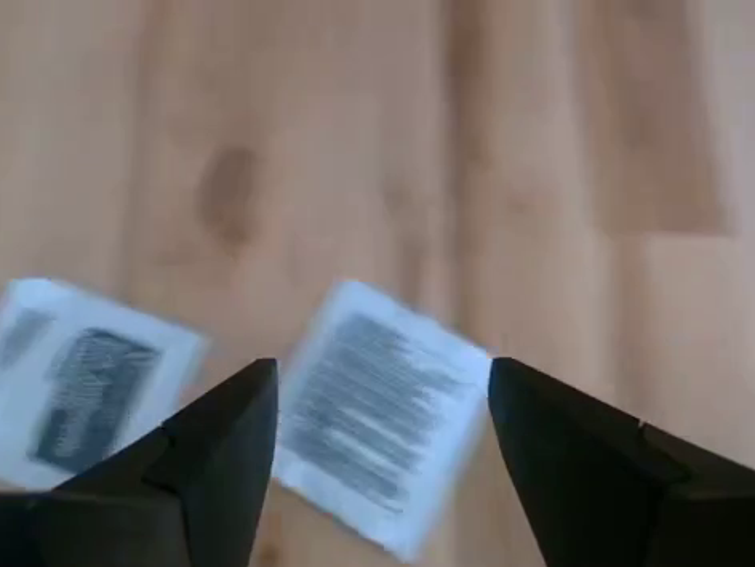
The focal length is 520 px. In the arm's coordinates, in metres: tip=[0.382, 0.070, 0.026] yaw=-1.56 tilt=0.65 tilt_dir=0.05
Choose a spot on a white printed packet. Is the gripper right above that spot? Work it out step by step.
White printed packet: at (384, 378)
Where the gripper would land: (385, 390)
Error right in the picture ≈ -0.001 m
Error up in the picture ≈ 0.003 m
Picture right, in the arm's axes = (cos(yaw), sin(yaw)) = (cos(-1.56), sin(-1.56)) = (0.011, -1.000)
Picture up, in the arm's axes = (-sin(yaw), cos(yaw)) = (1.000, 0.011)
Move = error right · picture right + error up · picture up = -0.001 · (0.011, -1.000) + 0.003 · (1.000, 0.011) = (0.003, 0.001) m
Target = tip + move = (0.382, 0.070) + (0.003, 0.001) = (0.385, 0.071) m
Distance to move = √(0.003² + 0.001²) = 0.003 m
Lined up (within 0.02 m)? 0.003 < 0.02, so yes
